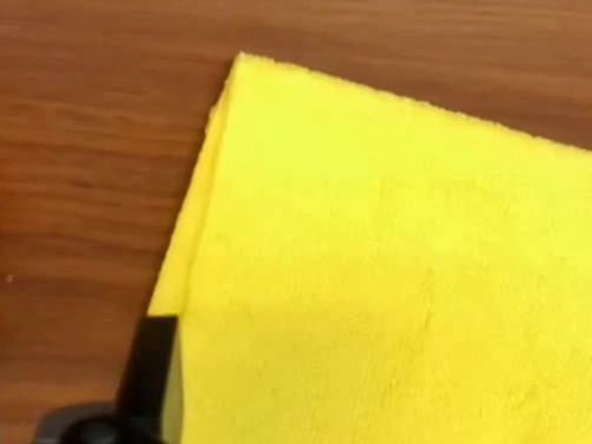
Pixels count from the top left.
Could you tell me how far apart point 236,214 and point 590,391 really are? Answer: ~13 centimetres.
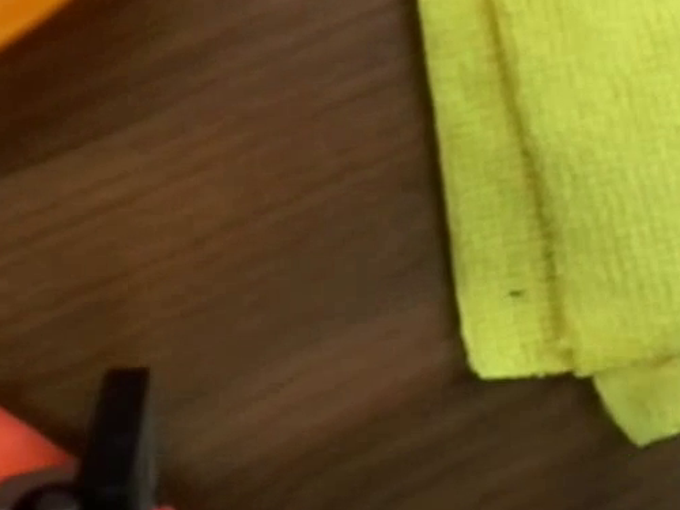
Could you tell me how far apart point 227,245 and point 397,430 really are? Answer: ~4 centimetres.
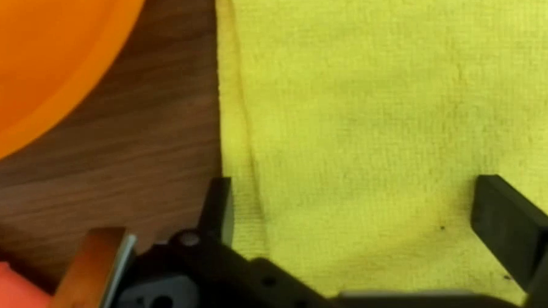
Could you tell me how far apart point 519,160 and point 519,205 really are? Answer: ~3 centimetres.
